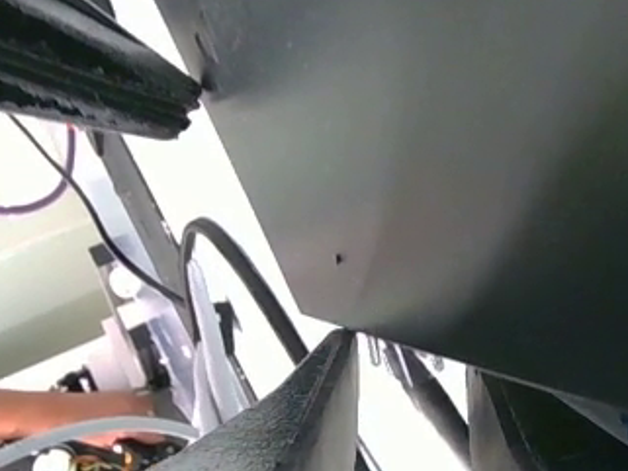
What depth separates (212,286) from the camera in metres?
0.409

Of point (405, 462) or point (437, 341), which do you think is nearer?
point (437, 341)

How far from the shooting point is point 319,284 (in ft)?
0.493

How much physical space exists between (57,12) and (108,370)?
121.5 centimetres

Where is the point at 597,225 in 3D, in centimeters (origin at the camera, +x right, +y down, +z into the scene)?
(2.4, -0.1, 6.4)

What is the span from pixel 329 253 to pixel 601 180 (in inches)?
3.10

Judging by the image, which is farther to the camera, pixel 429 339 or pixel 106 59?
pixel 106 59

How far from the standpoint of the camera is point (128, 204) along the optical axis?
58.1 cm

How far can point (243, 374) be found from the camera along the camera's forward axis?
1.356 ft

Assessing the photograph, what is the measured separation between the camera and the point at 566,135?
0.062 metres

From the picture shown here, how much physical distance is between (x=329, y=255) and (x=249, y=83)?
3.3cm

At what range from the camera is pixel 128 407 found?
107.9cm

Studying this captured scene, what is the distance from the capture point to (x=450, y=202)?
8.6cm

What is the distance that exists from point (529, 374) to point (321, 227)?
54 millimetres

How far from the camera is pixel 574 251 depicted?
2.70 inches

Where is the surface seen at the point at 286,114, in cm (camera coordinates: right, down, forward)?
(-0.4, -1.9, 12.4)

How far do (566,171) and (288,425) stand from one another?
4.9 centimetres

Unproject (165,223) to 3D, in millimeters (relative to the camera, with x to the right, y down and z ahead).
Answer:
(-90, -7, 491)

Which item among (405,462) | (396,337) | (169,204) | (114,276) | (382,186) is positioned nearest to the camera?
(382,186)

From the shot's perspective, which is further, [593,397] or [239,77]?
[239,77]

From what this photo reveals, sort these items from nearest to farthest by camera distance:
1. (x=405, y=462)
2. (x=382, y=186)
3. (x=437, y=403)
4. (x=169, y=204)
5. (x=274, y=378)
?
(x=382, y=186) < (x=437, y=403) < (x=405, y=462) < (x=274, y=378) < (x=169, y=204)

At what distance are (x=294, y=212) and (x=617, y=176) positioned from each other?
0.090 meters

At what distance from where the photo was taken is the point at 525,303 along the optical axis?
0.268 ft
